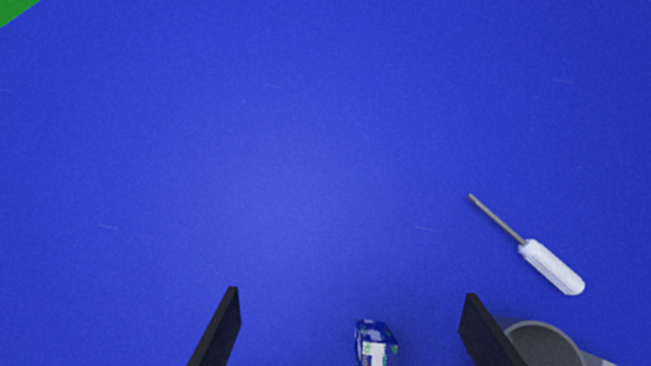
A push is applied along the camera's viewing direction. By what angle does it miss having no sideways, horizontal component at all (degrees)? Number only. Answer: 14
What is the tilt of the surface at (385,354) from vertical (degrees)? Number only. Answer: 90
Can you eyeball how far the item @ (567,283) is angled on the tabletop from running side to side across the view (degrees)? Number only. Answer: 46
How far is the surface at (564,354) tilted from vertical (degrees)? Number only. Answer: 9
